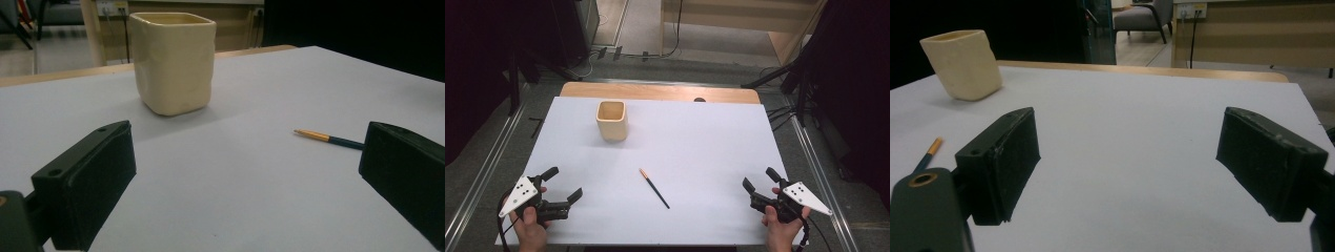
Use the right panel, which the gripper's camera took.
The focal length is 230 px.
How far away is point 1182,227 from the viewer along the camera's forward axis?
0.577 ft

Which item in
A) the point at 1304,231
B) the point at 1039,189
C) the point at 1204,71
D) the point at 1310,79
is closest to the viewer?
the point at 1304,231

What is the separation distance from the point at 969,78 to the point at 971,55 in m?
0.040

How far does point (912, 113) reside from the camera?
40.4cm

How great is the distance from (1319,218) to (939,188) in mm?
105

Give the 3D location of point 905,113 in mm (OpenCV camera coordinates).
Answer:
(-377, -24, 413)

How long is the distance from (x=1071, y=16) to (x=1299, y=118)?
1484 millimetres

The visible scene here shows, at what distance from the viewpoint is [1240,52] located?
1411 mm

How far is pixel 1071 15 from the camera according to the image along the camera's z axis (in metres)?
1.479

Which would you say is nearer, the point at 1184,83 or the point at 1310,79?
the point at 1184,83

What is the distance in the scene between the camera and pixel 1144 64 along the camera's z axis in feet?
8.712

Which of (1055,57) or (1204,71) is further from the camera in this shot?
(1055,57)

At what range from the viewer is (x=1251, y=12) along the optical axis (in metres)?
1.278

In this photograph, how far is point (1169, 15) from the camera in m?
3.359

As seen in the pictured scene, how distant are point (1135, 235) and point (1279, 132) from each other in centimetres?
13.5

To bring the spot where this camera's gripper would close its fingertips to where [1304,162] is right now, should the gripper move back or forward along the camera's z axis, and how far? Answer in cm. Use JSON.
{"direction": "back", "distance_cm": 4.8}

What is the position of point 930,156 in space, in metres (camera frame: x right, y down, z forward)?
(-0.226, 0.038, 0.282)

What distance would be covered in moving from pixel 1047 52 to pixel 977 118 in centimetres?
120.2

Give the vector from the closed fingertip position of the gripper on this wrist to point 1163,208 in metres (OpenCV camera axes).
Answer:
(0.035, 0.063, 0.080)

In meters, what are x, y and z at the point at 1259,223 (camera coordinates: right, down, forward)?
(0.112, 0.073, 0.171)

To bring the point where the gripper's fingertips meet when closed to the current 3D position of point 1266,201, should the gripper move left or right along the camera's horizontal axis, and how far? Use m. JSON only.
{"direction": "right", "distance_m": 0.043}

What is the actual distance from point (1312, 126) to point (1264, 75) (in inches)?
8.31

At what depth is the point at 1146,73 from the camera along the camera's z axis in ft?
1.692

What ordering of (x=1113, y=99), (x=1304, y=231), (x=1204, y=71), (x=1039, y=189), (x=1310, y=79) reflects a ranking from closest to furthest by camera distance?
1. (x=1304, y=231)
2. (x=1039, y=189)
3. (x=1113, y=99)
4. (x=1204, y=71)
5. (x=1310, y=79)

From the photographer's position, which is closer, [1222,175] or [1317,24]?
[1222,175]

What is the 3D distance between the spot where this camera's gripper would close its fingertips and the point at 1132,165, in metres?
0.134

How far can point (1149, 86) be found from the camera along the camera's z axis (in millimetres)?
403
